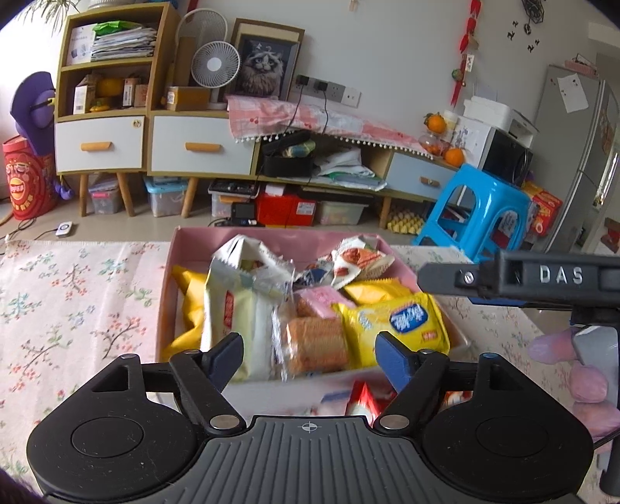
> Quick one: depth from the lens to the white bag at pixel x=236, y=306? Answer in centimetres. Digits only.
19.1
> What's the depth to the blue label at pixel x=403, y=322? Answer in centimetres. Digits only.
21.2
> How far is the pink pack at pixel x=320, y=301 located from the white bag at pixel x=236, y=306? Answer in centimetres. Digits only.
8.9
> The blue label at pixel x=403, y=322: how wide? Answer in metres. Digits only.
0.019
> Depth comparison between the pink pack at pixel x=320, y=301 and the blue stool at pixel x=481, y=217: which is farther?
blue stool
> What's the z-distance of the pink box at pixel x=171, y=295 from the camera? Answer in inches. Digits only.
8.7
